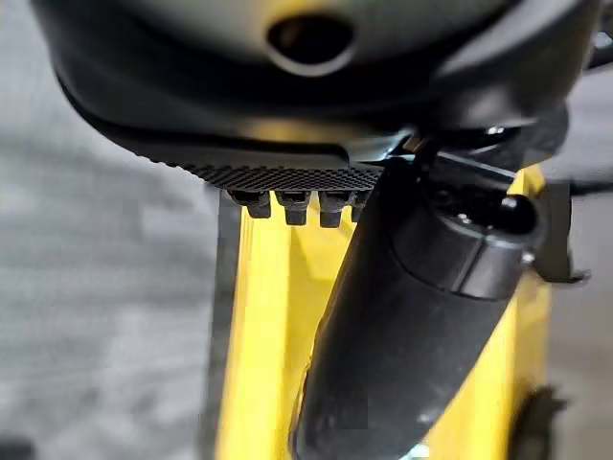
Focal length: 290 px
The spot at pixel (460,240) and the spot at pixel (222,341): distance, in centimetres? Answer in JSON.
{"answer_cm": 70.4}
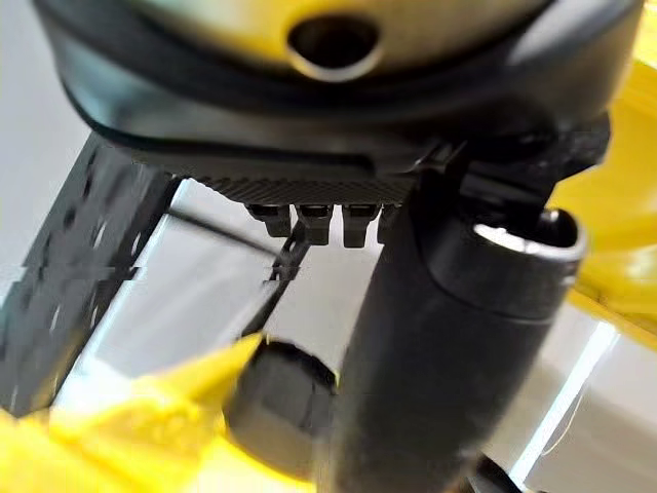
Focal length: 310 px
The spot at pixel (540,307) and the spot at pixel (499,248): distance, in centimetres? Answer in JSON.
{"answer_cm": 1.7}
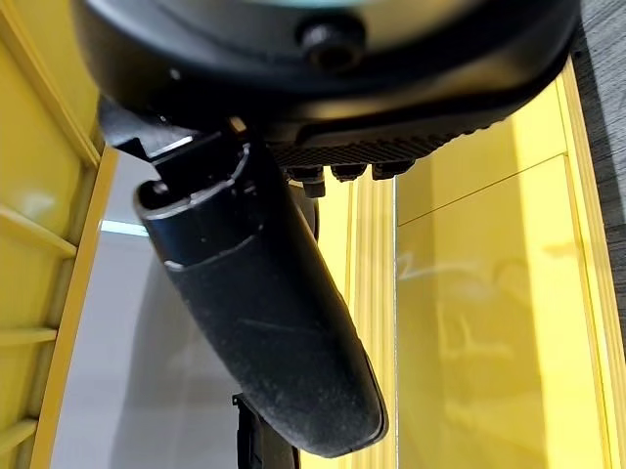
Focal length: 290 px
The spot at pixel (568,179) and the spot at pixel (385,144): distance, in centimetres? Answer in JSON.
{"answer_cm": 53.0}
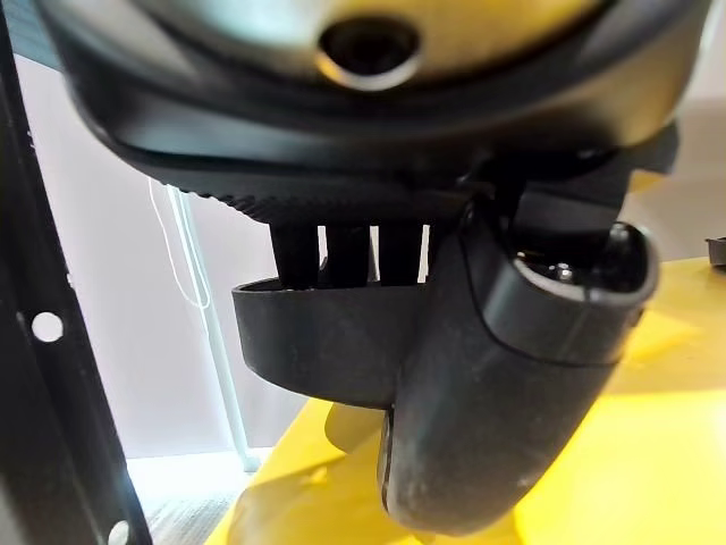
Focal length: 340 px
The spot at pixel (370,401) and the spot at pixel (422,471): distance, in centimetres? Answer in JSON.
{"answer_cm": 2.1}
